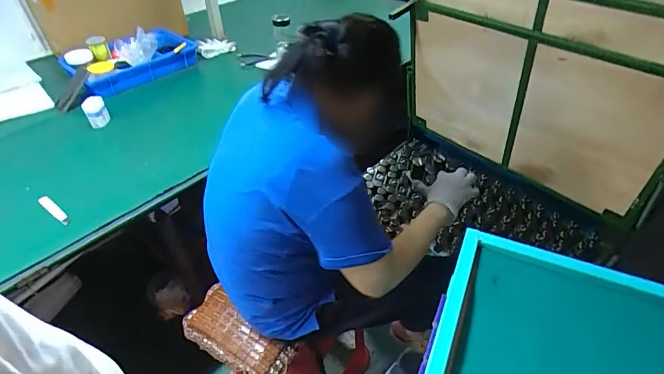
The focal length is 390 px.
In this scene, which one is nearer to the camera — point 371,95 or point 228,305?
point 371,95

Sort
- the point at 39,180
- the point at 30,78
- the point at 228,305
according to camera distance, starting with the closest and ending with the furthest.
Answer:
the point at 228,305 < the point at 39,180 < the point at 30,78

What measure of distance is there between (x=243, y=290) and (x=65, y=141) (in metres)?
0.923

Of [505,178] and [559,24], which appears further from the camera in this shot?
[505,178]

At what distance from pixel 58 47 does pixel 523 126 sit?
77.63 inches

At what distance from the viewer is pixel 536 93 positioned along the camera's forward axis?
1.298 meters

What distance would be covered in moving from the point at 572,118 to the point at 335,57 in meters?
1.035

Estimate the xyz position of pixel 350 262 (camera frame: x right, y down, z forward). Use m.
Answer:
(0.034, 0.140, 0.725)

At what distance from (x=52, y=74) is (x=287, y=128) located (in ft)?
4.868

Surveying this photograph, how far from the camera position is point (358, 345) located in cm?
140.3

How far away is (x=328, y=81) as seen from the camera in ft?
2.532

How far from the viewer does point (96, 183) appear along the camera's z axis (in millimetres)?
1253

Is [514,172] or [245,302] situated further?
[514,172]

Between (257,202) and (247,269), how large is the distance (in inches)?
6.44

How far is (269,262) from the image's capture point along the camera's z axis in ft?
2.525

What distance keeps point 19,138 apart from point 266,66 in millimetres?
924

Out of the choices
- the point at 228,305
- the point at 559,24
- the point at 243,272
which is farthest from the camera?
the point at 559,24

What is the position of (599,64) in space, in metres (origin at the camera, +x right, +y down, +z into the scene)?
(0.770, -0.354, 1.123)

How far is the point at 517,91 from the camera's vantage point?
4.424ft

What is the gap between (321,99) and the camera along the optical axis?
86.2 cm

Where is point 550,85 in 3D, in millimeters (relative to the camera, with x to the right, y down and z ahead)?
(696, -323, 1242)

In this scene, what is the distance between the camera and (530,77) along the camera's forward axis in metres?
1.239

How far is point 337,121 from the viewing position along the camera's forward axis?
0.955 metres
